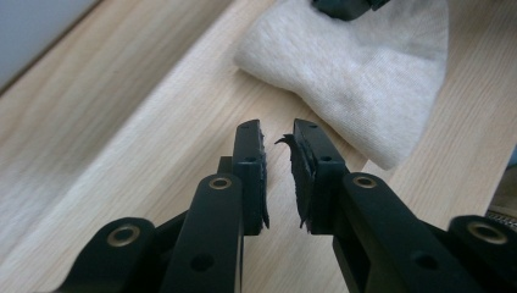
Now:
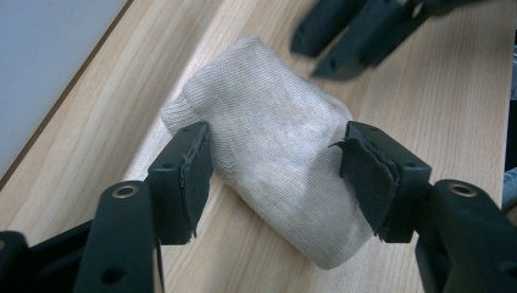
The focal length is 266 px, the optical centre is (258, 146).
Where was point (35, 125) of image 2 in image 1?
out of view
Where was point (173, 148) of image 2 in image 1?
on the gripper
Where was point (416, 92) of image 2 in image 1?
[488, 13]
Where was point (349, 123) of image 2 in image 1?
on the gripper
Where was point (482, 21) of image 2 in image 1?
out of view
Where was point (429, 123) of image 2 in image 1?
[491, 42]
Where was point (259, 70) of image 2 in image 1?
out of view
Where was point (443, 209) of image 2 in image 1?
on the gripper
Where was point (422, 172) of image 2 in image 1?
on the gripper
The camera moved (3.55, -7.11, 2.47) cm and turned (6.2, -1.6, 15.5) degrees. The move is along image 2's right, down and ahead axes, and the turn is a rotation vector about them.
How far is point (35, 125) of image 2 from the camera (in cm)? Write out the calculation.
Same point in image 1: out of view, so can't triangulate
Estimated depth: about 11.5 cm
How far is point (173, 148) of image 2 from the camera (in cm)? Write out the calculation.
Same point in image 1: it moves with the camera, so can't triangulate
Estimated depth: about 8.2 cm
